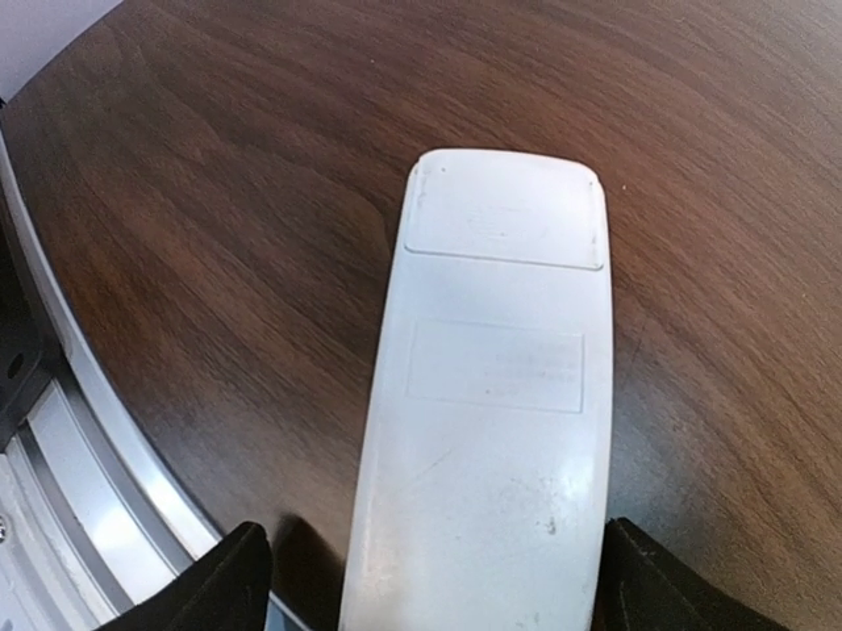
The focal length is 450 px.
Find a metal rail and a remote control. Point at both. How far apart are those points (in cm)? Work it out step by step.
Metal rail: at (79, 500), depth: about 10.2 cm
Remote control: at (494, 396), depth: about 9.1 cm
Gap across the image: about 13.0 cm
Depth gap = 10.2 - 9.1 = 1.1 cm
Distance = sqrt(gap across the image^2 + depth gap^2) = sqrt(13.0^2 + 1.1^2) = 13.0 cm
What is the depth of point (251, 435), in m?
0.108
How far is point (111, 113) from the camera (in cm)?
16.4
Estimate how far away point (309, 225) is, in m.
0.130
